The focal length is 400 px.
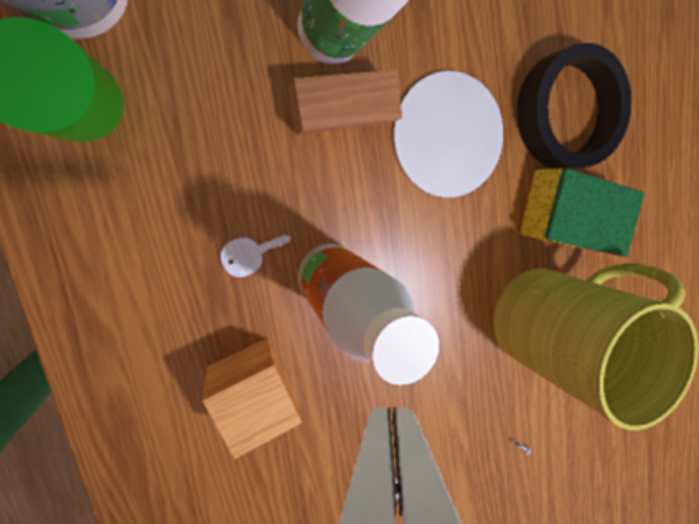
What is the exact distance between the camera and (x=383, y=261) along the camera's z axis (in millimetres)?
317

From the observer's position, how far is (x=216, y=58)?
25.7cm

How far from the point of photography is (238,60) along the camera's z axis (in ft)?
0.85

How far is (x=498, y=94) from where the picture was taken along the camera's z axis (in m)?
0.32

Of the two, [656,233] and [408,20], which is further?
[656,233]

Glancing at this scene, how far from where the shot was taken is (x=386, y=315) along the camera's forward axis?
0.576ft

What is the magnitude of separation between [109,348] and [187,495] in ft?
0.42

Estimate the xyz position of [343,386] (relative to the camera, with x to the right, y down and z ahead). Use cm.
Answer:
(-0.4, 10.0, 32.9)

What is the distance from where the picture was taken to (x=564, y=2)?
31.7 cm

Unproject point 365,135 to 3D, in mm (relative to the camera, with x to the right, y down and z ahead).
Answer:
(12, -94, 293)

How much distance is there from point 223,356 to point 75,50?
0.669 ft

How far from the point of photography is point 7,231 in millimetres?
246

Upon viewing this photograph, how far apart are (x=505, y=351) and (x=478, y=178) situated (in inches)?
6.25

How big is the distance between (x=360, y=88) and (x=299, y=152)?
0.06 m

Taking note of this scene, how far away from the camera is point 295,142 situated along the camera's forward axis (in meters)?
0.28
